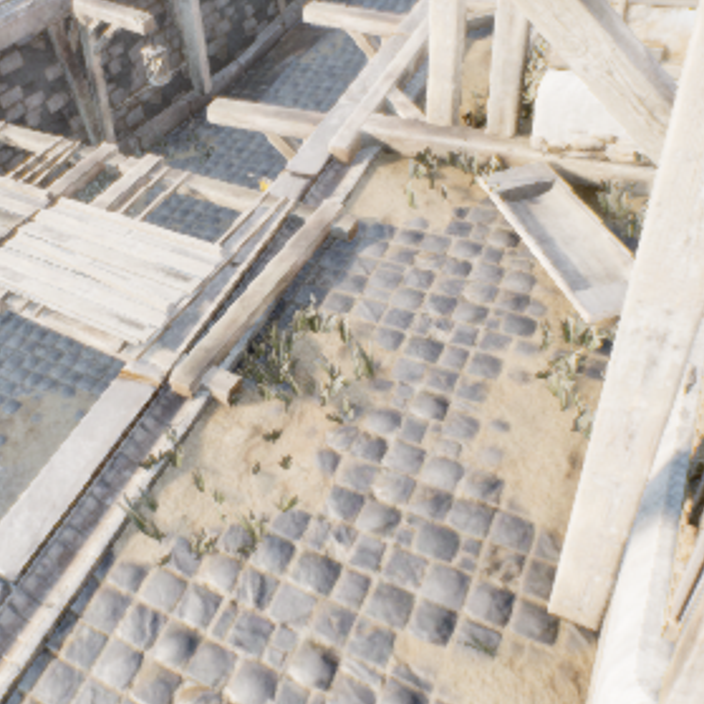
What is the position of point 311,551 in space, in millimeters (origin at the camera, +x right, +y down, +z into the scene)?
(-301, 1210, 5212)

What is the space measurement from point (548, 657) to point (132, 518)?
2530mm

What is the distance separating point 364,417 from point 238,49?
1241 cm

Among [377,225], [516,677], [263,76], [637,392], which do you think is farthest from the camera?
[263,76]

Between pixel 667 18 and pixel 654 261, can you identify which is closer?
pixel 654 261

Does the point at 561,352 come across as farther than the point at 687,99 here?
Yes

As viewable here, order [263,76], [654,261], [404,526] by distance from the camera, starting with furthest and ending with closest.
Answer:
[263,76] → [404,526] → [654,261]

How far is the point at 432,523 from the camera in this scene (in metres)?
5.36

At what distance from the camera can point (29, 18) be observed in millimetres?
11567

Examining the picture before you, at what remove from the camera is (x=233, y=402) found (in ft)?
19.7

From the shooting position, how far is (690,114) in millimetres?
2667

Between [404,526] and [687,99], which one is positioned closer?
[687,99]

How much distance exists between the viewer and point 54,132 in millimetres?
12808

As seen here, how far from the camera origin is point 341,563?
16.9ft

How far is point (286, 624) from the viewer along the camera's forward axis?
489 centimetres

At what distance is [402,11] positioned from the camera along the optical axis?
1685 centimetres

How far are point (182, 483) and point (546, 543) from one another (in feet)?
7.56

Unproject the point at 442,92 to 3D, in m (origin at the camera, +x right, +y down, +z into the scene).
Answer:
(0.82, -2.52, 7.81)

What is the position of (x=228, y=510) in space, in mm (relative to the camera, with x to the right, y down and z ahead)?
(-854, 1026, 5398)

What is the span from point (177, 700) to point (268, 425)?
6.37 feet

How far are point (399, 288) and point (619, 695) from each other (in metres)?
3.72

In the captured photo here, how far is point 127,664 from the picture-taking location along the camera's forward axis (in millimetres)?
4701

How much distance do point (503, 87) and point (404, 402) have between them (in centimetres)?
332
